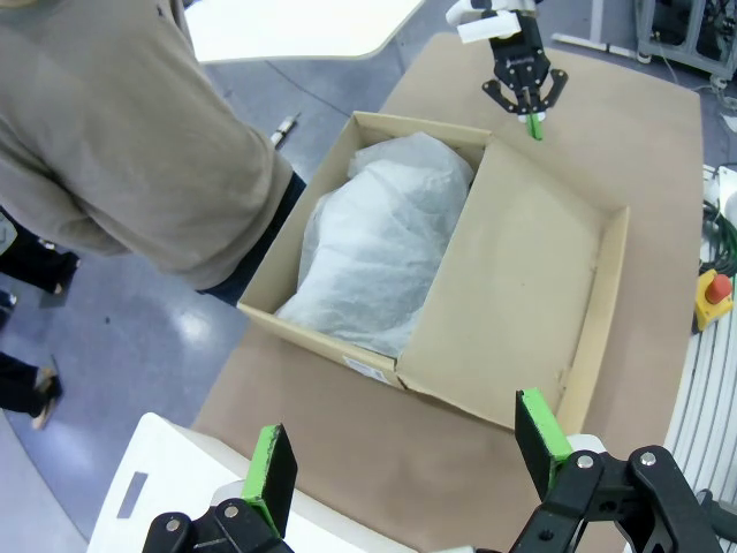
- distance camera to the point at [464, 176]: 0.54 metres
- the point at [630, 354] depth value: 0.46 metres
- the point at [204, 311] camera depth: 1.83 metres
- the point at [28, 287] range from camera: 2.42 metres
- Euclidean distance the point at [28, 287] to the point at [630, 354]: 3.51 metres
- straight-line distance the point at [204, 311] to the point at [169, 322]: 0.22 metres
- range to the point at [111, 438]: 1.71 metres
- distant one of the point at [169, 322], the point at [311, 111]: the point at [311, 111]
